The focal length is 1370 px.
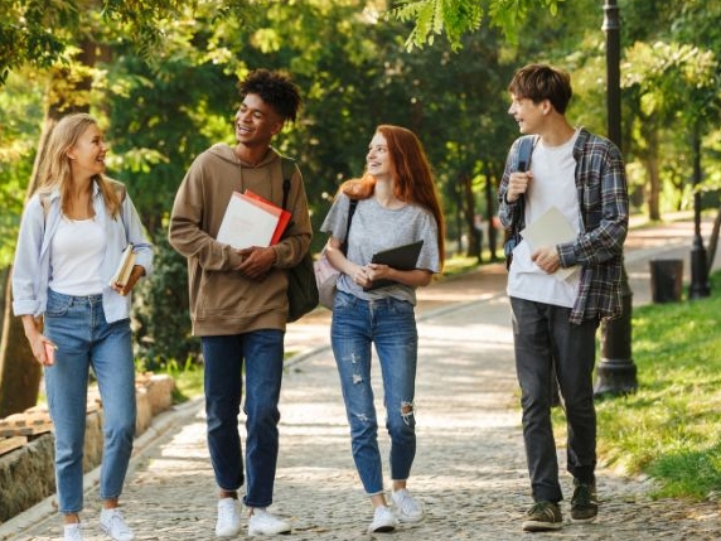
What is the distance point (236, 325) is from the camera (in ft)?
21.4

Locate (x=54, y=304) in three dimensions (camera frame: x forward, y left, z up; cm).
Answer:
(648, 145, -16)

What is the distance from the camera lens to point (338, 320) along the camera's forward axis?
6735mm

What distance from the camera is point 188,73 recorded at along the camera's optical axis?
84.5ft

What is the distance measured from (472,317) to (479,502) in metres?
17.1

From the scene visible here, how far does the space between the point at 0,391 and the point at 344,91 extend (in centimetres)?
2283

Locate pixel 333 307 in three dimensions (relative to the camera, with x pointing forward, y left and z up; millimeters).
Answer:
(6751, 134, -180)

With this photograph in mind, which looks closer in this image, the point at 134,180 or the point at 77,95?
the point at 77,95

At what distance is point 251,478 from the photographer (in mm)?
6758

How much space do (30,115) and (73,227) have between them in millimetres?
17883

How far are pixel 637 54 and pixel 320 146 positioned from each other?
19701 mm

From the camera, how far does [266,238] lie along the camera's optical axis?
6552 mm

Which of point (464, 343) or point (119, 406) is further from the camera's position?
point (464, 343)

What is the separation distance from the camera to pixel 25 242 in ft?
21.0

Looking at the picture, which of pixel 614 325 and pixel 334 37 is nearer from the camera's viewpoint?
pixel 614 325

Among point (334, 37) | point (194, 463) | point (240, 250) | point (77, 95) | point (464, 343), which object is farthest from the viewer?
point (334, 37)

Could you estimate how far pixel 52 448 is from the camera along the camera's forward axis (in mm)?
8826

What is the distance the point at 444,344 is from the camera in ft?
65.3

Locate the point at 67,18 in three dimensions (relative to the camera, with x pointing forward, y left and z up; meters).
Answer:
(9.15, 1.96, 1.69)

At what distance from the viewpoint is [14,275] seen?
20.8ft

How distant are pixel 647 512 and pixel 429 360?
11076mm

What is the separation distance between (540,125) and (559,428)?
4439mm

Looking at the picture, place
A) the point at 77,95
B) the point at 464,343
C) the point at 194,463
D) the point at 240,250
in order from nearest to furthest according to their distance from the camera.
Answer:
the point at 240,250
the point at 194,463
the point at 77,95
the point at 464,343
